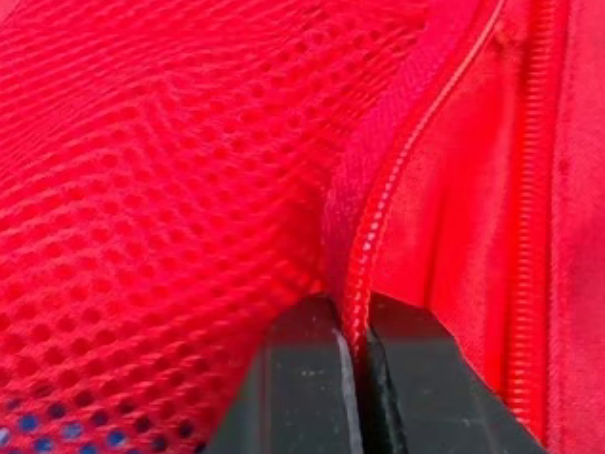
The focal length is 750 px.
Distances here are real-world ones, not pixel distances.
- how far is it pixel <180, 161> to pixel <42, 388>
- 1.5 inches.
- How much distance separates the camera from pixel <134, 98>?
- 4.7 inches.
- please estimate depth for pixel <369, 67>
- 4.7 inches.
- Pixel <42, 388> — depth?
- 3.7 inches.
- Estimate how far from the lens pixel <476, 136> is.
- 4.7 inches.
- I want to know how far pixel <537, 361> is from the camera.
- 4.0 inches.
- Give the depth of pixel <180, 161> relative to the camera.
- 4.4 inches.
